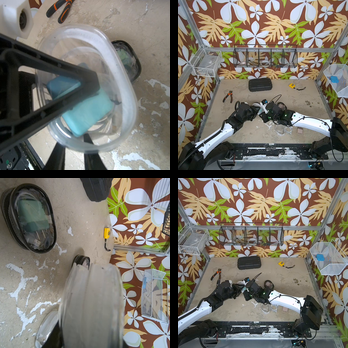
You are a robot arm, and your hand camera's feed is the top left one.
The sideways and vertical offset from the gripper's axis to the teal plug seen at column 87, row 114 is 1.0 cm to the right and 3.5 cm up.
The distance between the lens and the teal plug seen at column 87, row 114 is 7.4 cm.
